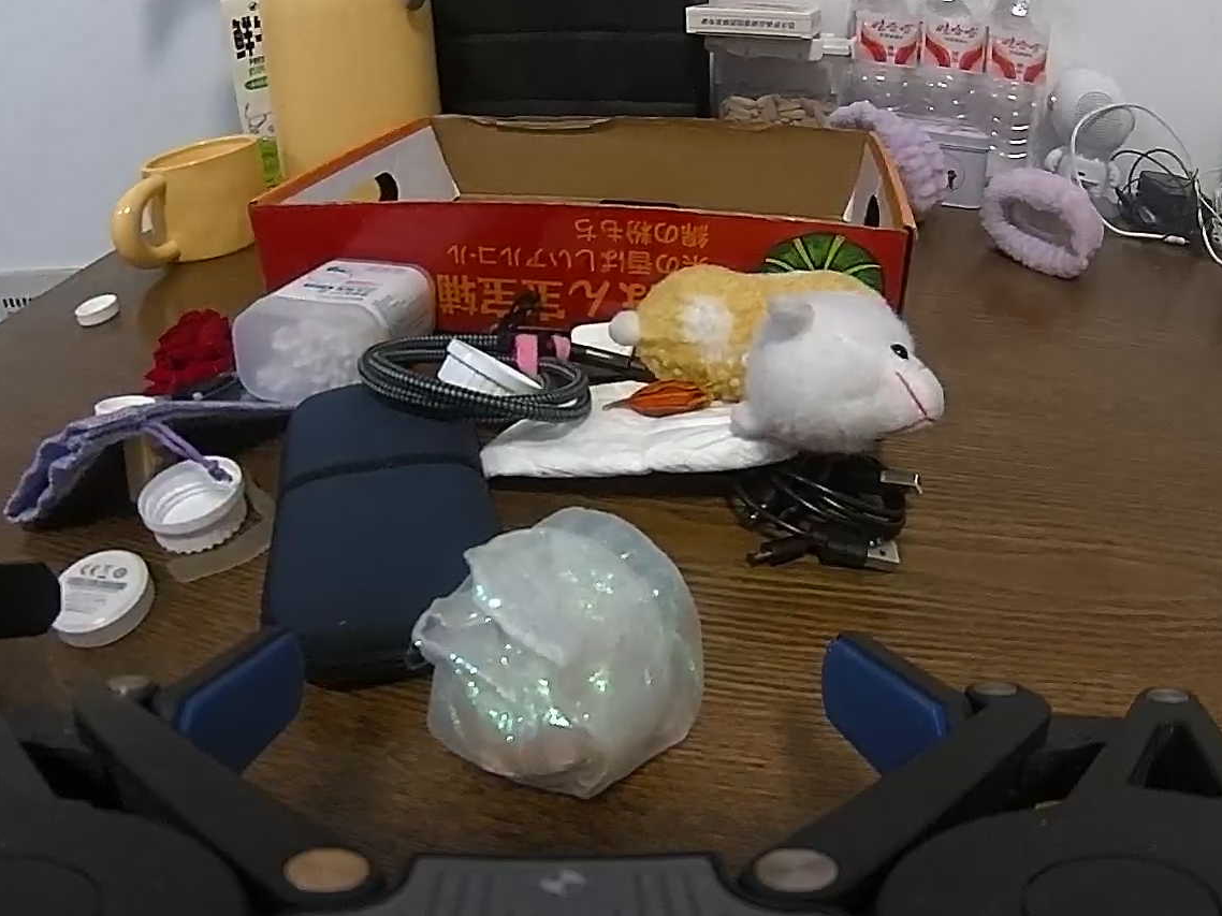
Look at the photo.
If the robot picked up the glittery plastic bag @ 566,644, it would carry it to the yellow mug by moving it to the left in the frame.
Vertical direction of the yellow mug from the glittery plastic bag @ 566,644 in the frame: up
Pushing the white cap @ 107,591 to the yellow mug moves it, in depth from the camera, farther
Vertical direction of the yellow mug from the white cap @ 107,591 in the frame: up
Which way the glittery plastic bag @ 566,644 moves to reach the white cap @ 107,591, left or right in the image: left.
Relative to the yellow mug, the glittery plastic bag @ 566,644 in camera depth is closer.
